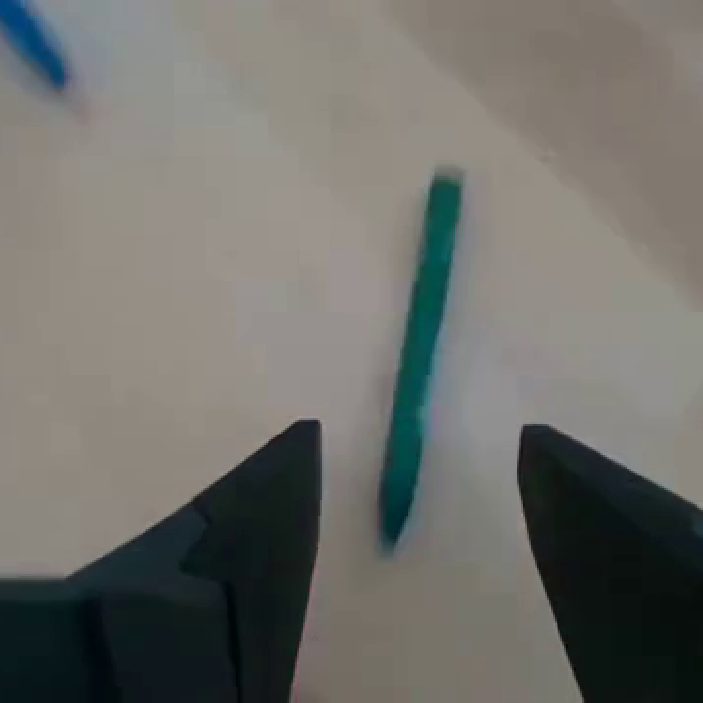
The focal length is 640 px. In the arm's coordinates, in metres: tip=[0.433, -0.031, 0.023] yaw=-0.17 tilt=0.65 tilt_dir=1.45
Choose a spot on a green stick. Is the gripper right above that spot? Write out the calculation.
Green stick: at (413, 352)
Where the gripper would land: (412, 475)
Offset right in the image ≈ 0.000 m
Offset up in the image ≈ 0.027 m
Image right, in the arm's axes = (cos(yaw), sin(yaw)) = (cos(-0.17), sin(-0.17)) = (0.986, -0.169)
Image up, in the arm's axes = (-sin(yaw), cos(yaw)) = (0.169, 0.986)
Move = offset right × image right + offset up × image up = 0.000 × (0.986, -0.169) + 0.027 × (0.169, 0.986) = (0.005, 0.027) m
Goal = tip + move = (0.433, -0.031) + (0.005, 0.027) = (0.438, -0.004) m
Length of the move = √(0.005² + 0.027²) = 0.027 m
Lined up (within 0.02 m)? 0.027 ≥ 0.02, so no
